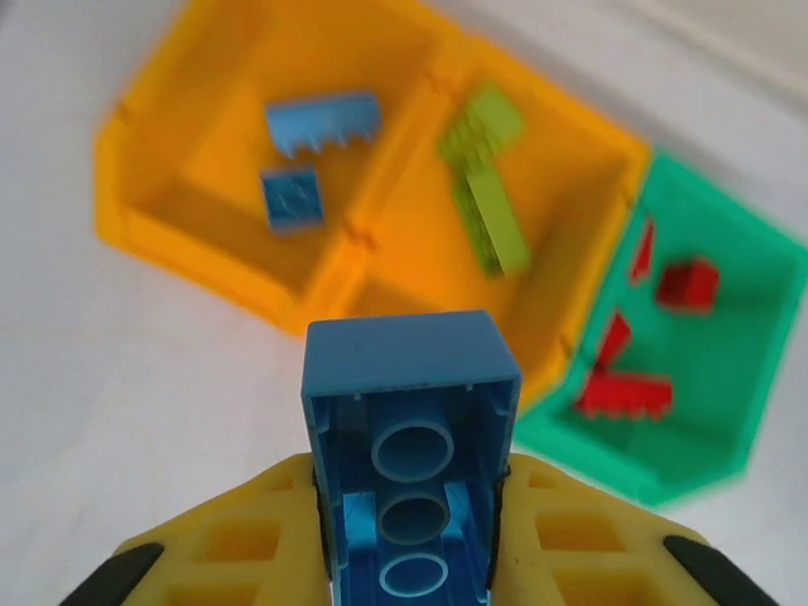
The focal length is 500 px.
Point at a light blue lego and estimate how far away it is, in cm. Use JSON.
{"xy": [293, 196], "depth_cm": 28.3}
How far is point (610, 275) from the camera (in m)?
0.259
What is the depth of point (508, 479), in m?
0.080
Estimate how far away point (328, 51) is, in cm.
30.4
